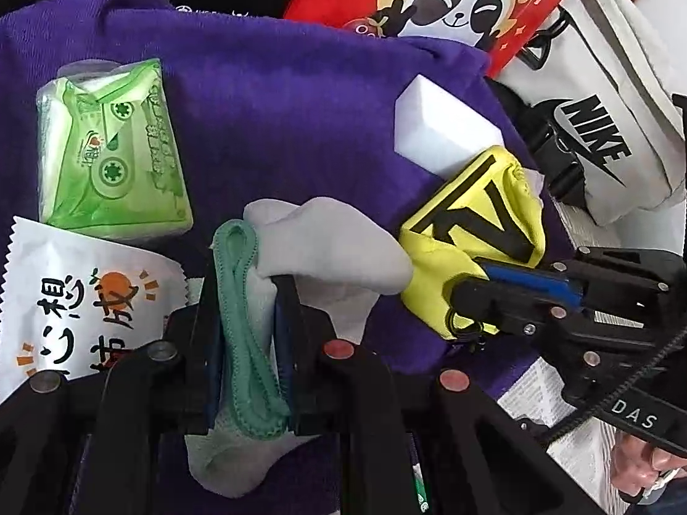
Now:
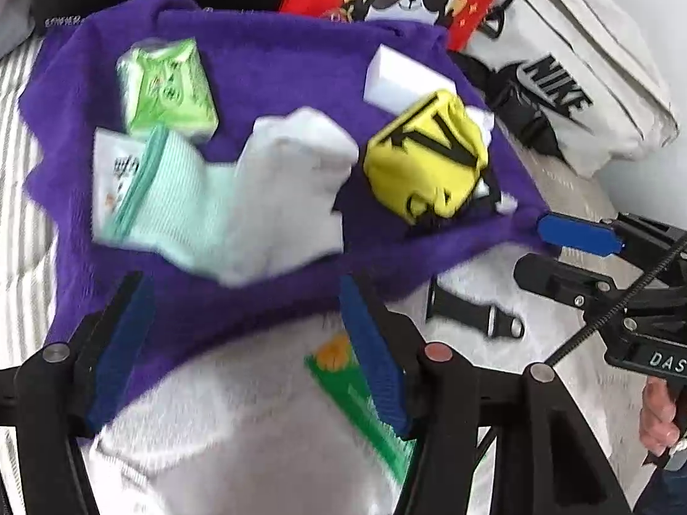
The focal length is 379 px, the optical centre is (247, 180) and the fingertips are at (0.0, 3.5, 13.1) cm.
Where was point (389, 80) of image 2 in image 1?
[430, 128]
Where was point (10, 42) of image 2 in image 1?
out of view
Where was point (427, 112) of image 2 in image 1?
[478, 182]
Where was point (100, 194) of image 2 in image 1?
[12, 343]
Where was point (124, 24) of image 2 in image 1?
[54, 32]
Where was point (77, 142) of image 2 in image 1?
out of view
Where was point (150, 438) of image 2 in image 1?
out of view
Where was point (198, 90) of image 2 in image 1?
[161, 161]
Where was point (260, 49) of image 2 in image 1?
[256, 70]
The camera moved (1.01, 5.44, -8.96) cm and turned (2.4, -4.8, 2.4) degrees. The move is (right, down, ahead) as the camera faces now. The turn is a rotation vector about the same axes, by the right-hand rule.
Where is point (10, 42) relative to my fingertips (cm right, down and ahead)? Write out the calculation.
Match in image 1: out of view, so can't triangulate
Depth by eye ~ 24.5 cm
Right of the camera ~ -19.0 cm
Down from the camera ~ -11.1 cm
Offset = (right, down, depth) - fingertips = (-19.0, -11.1, 24.5) - (0.0, 3.5, 13.1) = (-19.0, -14.6, 11.4) cm
Would the fingertips close on that exact spot? no
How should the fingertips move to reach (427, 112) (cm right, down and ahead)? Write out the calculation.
Match in image 1: (478, 182)
Lens distortion: too large to triangulate
Depth by eye ~ 25.5 cm
Right of the camera ~ 13.3 cm
Down from the camera ~ -5.1 cm
Offset = (right, down, depth) - fingertips = (13.3, -5.1, 25.5) - (0.0, 3.5, 13.1) = (13.3, -8.6, 12.4) cm
Would the fingertips close on that exact spot? no
